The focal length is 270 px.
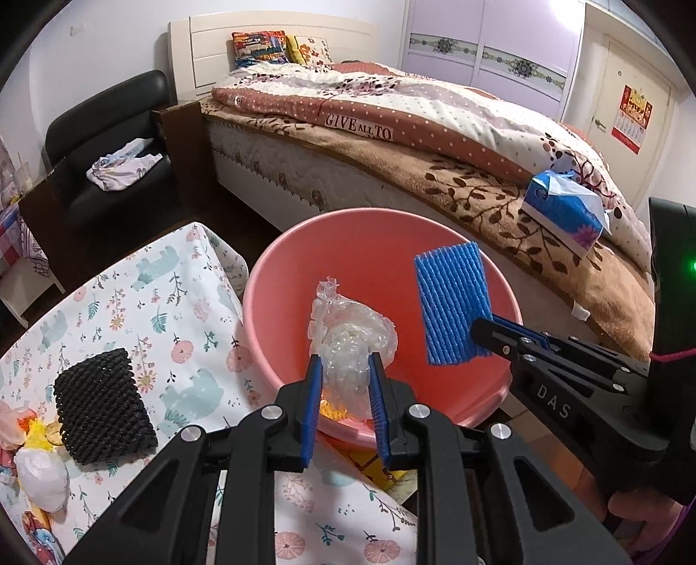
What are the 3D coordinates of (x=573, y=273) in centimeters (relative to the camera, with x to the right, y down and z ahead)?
(33.4, -3.3, 28.9)

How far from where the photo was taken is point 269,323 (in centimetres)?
20.1

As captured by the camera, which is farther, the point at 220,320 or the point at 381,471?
the point at 381,471

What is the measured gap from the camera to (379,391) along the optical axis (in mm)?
93

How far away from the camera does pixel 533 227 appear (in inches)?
13.07

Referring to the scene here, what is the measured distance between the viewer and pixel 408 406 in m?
0.083

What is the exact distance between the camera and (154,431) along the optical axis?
139 mm

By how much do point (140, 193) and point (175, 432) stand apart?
1.069 metres

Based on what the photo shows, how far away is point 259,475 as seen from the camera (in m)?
0.051

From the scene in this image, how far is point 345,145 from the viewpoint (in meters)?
0.485

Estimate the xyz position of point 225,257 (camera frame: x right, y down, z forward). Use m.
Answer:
(-0.181, -0.056, 0.368)

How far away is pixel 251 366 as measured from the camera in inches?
7.10

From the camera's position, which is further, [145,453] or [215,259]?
[215,259]

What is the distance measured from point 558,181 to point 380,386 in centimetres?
41.7

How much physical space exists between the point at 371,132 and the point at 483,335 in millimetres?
479

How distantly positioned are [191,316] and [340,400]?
6.18 inches

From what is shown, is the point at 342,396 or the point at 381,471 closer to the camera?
the point at 342,396

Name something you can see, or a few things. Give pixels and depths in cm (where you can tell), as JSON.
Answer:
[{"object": "white plastic wad", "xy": [41, 478]}, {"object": "black armchair", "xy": [108, 144]}, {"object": "blue tissue pack", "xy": [561, 208], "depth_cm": 27.8}, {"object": "pink plastic basin", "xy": [278, 278], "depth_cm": 22.4}, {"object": "brown leaf blanket", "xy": [478, 186], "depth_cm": 38.6}, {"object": "blue foam net sleeve", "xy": [452, 304]}]
